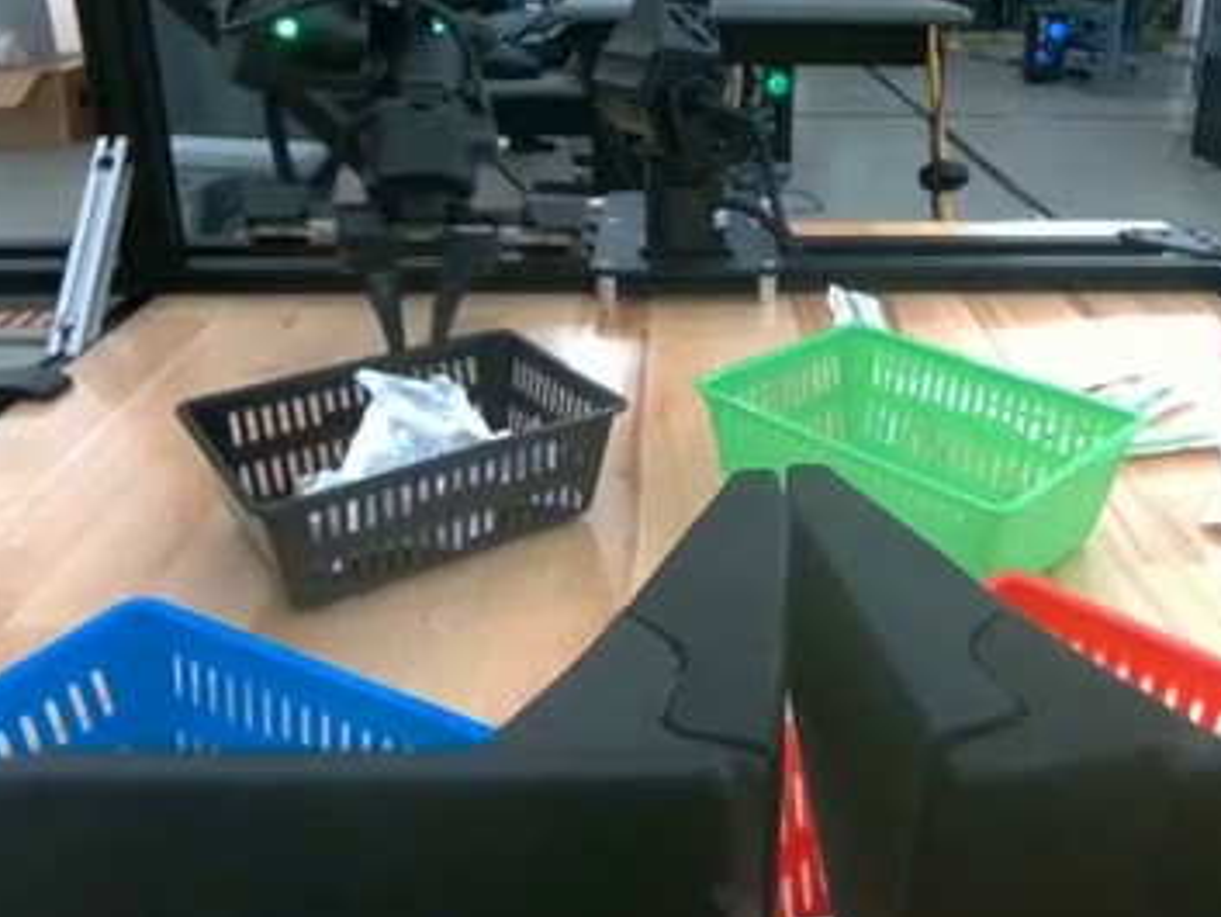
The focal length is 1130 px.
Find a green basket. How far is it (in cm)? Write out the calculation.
Pixel: (987, 451)
Edge pixels: (705, 381), (1100, 508)
Span in the image = √((1100 - 705)² + (508 - 381)²) = 415 px
Physical span ≈ 16.9 cm
Distance from the camera = focal length × physical span / span in the image = 1130 × 16.9 / 415 = 46.0 cm
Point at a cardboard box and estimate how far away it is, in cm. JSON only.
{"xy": [25, 105], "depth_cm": 399.5}
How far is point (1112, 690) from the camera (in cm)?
6.4
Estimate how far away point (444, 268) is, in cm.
60.6
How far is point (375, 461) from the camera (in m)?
0.455
